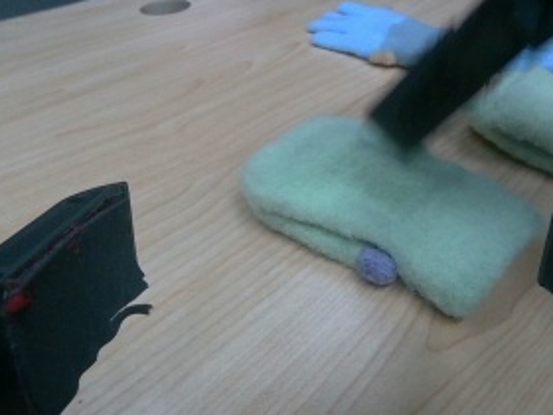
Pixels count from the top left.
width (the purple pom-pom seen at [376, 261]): 1.4 centimeters
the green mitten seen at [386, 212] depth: 16.4 centimeters
